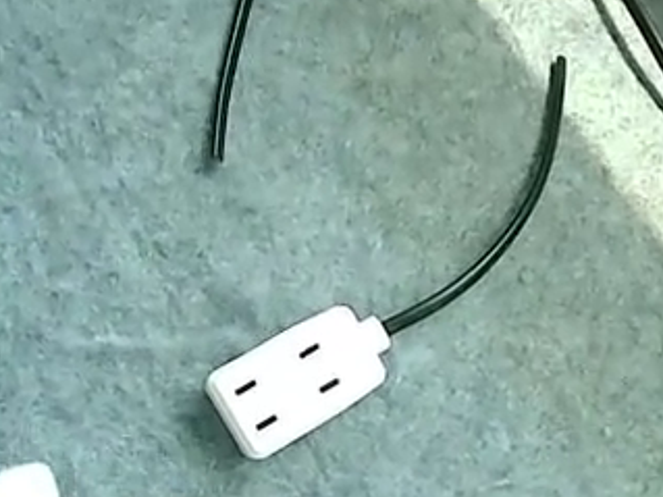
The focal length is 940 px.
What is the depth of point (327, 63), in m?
0.317
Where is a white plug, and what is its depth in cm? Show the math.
Pixel: (319, 367)
Endpoints: (224, 423), (384, 329)
Size in the image = sqrt((384 - 224)**2 + (423 - 329)**2) = 186 px
Physical size ~ 5.7 cm
Depth = focal length * physical size / size in the image = 940 * 5.7 / 186 = 28.8 cm
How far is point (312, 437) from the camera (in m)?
0.297
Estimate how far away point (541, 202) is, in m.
0.327
